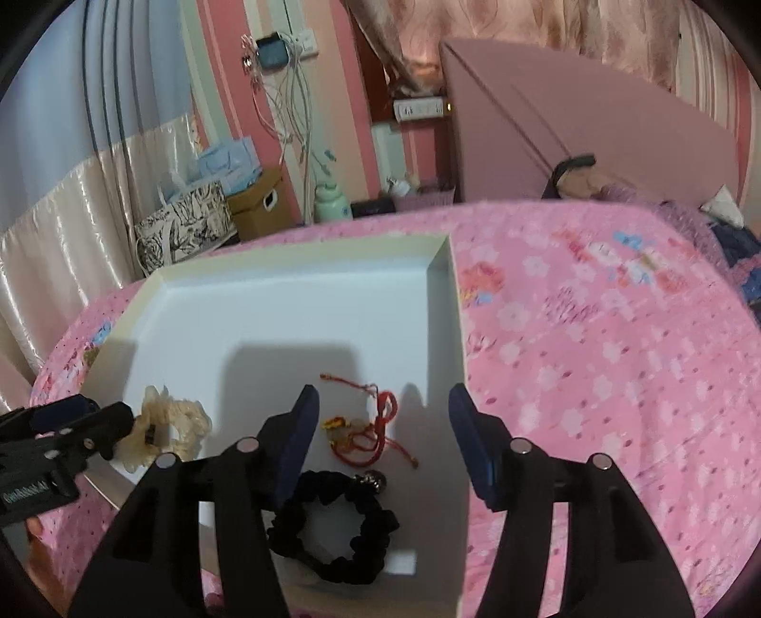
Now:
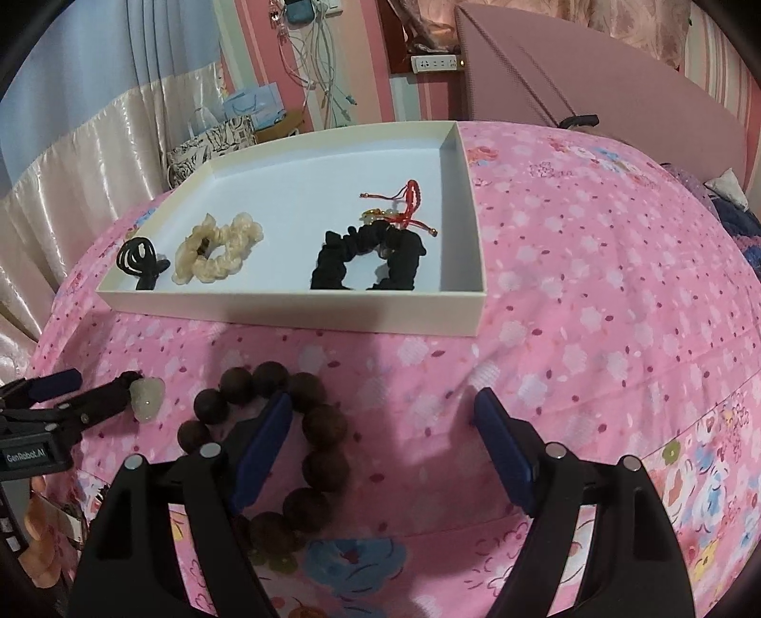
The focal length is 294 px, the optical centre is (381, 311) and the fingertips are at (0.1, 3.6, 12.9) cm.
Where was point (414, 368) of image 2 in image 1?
out of view
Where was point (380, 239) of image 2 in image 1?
[345, 489]
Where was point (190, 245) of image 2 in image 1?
[140, 426]
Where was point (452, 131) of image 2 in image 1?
[443, 249]
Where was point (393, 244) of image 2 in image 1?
[360, 502]
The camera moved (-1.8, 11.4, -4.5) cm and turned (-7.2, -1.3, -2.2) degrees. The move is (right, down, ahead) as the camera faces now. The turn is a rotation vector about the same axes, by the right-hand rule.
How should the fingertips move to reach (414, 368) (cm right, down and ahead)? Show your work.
In image 1: out of view, so can't triangulate
Estimated depth ≈ 13.6 cm
Right of the camera = (x − centre x) × depth ÷ focal length = (414 − 381) × 13.6 ÷ 294 = 1.5 cm
Down from the camera = (y − centre y) × depth ÷ focal length = (368 − 311) × 13.6 ÷ 294 = 2.6 cm
From the fingertips = (right, down, depth) − fingertips = (1.5, 2.6, 13.6) − (0.1, 3.6, 12.9) = (1.4, -1.0, 0.7) cm
Would closing now pinch that exact spot? maybe
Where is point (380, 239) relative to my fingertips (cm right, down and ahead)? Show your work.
In image 1: (345, 489)
Lens distortion: too large to triangulate
Estimated depth ≈ 17.3 cm
Right of the camera ≈ 0.0 cm
Down from the camera ≈ -4.4 cm
From the fingertips = (right, down, depth) − fingertips = (0.0, -4.4, 17.3) − (0.1, 3.6, 12.9) = (-0.1, -8.0, 4.4) cm
Would closing now pinch that exact spot? no
